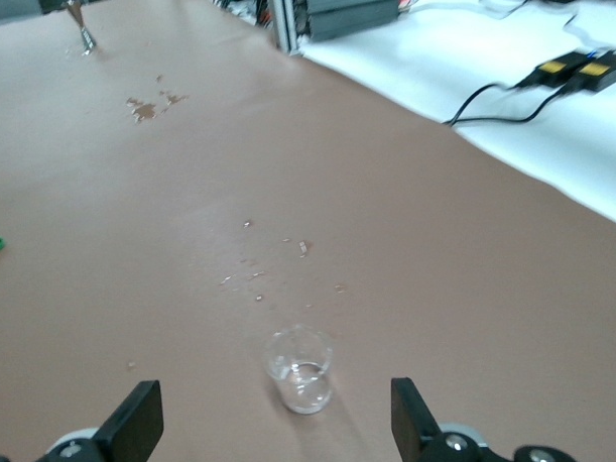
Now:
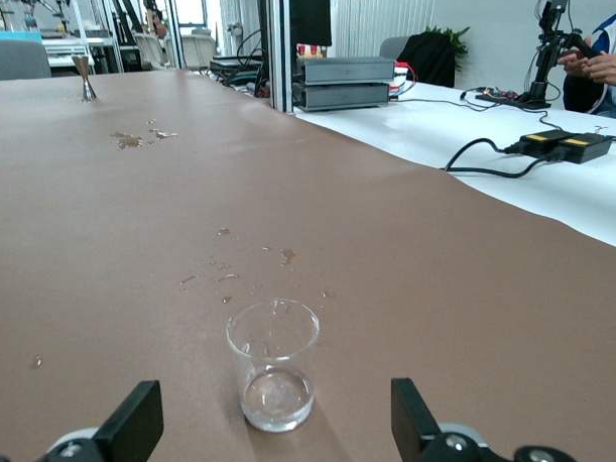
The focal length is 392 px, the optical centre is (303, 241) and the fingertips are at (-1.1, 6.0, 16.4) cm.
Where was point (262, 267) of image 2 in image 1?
[285, 262]
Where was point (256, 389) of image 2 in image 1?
[288, 386]
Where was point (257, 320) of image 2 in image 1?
[285, 316]
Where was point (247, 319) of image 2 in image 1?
[277, 316]
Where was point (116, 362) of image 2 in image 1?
[183, 363]
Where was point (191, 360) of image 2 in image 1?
[239, 358]
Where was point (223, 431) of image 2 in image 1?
[267, 417]
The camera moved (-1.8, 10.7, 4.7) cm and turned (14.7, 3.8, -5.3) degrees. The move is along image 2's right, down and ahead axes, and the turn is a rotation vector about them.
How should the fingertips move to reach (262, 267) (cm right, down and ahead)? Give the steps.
Match in image 1: (285, 262)
Lens distortion: small
With the camera's turn undone = (285, 262) rotated by (-14.7, -3.8, 5.3) degrees = (250, 364)
Parallax in y = 364 - 267 = 97 px
Pixels from centre = 364 - 241 = 123 px
Depth = (focal length × move down - pixels from centre × move ahead) / parallax = (392 × 10.7 - 123 × 4.7) / 97 = (4194.4 - 578.1) / 97 = 3616.3 / 97 = 37.3 cm
Right of the camera = (x - centre x) × depth / focal length = (262 - 303) × 37.3 / 392 = -3.9 cm
Down from the camera = (y - centre y) × depth / focal length = (267 - 241) × 37.3 / 392 = 2.5 cm
From the fingertips = (right, down, depth) - fingertips = (-3.9, 2.5, 37.3) - (-1.1, 6.0, 16.4) = (-2.8, -3.5, 20.9) cm
Would the fingertips close on that exact spot? no
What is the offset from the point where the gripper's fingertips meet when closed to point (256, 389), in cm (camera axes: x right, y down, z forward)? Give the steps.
Match in image 1: (288, 386)
Lens distortion: small
With the camera's turn undone = (288, 386) rotated by (-14.7, -3.8, 5.3) degrees = (237, 513)
Parallax in y = 513 - 389 = 124 px
Pixels from centre = 513 - 241 = 272 px
Depth = (focal length × move down - pixels from centre × move ahead) / parallax = (392 × 10.7 - 272 × 4.7) / 124 = (4194.4 - 1278.4) / 124 = 2916 / 124 = 23.5 cm
Right of the camera = (x - centre x) × depth / focal length = (256 - 303) × 23.5 / 392 = -2.8 cm
Down from the camera = (y - centre y) × depth / focal length = (389 - 241) × 23.5 / 392 = 8.9 cm
From the fingertips = (right, down, depth) - fingertips = (-2.8, 8.9, 23.5) - (-1.1, 6.0, 16.4) = (-1.7, 2.9, 7.1) cm
Would the fingertips close on that exact spot? no
